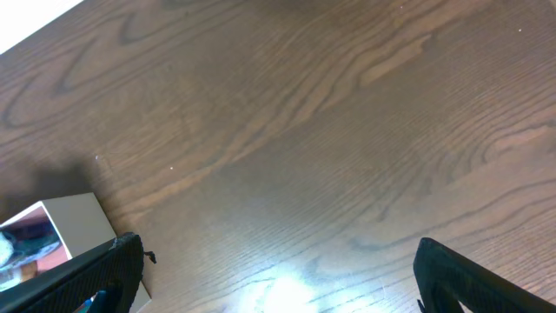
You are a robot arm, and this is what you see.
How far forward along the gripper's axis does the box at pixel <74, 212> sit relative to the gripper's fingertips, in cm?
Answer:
About 24.3 centimeters.
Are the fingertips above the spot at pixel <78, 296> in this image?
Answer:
Yes.
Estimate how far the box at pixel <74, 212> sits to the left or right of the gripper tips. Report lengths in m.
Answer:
0.278 meters to the left.
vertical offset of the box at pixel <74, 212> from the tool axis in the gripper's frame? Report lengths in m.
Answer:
0.160 meters down.
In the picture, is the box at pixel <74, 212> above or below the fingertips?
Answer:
Above.
